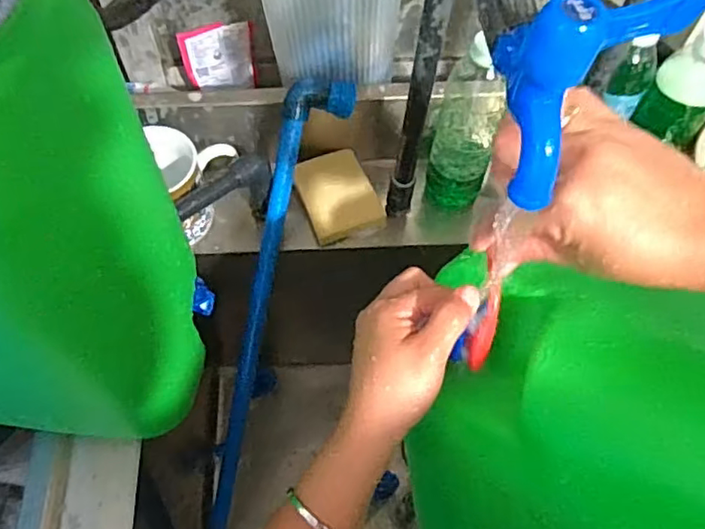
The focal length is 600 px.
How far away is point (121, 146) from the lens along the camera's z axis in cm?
32.5

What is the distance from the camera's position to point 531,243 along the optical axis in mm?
339

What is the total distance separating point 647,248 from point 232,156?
1.400 ft

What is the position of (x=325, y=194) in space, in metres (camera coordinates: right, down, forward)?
(-0.029, -0.075, 0.646)

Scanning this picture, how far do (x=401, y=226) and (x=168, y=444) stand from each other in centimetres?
41.7

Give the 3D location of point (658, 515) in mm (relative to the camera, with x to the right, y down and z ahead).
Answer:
(152, 125, 299)

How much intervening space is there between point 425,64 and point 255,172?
0.657ft

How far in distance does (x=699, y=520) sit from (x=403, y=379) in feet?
0.519

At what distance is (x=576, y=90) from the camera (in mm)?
327

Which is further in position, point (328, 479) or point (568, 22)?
point (328, 479)

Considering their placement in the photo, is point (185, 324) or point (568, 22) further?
point (185, 324)

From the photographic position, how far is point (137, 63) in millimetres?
729

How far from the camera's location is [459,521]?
17.82 inches

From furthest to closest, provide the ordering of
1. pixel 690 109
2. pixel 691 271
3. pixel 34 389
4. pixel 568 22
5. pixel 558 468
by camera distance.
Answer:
pixel 690 109
pixel 34 389
pixel 558 468
pixel 691 271
pixel 568 22

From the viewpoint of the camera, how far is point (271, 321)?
1.080 m

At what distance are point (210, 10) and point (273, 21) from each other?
0.136 m

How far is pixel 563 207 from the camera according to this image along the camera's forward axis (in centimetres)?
29.7

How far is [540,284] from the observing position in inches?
15.46

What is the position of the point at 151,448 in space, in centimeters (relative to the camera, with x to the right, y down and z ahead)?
(-25.1, 23.0, 72.7)

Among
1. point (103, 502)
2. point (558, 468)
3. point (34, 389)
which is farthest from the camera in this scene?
point (103, 502)

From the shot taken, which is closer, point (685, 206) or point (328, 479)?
point (685, 206)

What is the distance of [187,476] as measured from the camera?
801mm

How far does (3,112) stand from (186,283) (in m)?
0.241
